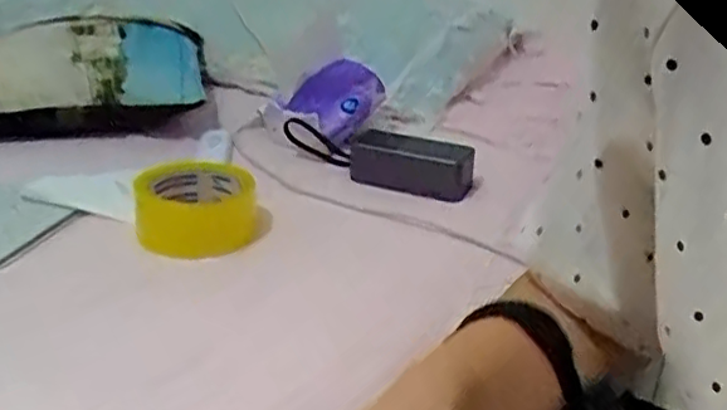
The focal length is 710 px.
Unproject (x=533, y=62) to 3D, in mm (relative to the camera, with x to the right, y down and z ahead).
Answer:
(257, -215, 1072)

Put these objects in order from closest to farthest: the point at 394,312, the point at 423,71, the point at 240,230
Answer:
the point at 394,312
the point at 240,230
the point at 423,71

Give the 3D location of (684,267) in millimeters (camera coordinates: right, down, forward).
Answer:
(117, 23, 260)

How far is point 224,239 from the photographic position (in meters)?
0.638

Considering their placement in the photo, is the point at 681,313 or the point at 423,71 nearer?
the point at 681,313

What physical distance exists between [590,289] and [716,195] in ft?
0.348

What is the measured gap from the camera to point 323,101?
2.734ft

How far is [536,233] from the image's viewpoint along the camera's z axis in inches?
13.91

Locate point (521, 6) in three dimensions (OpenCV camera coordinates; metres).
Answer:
(0.247, -0.310, 1.114)

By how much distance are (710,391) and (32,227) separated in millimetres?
633

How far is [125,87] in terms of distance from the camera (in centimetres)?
84.2

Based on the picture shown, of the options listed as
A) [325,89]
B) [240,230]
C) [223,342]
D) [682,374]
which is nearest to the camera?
[682,374]

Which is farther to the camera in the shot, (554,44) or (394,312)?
(554,44)

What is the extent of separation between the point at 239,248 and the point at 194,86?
0.422 metres

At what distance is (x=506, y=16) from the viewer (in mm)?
1104

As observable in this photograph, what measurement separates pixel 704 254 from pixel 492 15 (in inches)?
35.75

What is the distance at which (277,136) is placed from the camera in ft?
2.872

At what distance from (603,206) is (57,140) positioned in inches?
27.30

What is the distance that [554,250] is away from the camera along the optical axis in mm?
346

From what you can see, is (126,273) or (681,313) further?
(126,273)

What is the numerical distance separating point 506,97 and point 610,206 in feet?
2.379

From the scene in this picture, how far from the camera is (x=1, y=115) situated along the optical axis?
804 millimetres

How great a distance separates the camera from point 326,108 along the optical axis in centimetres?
83.1
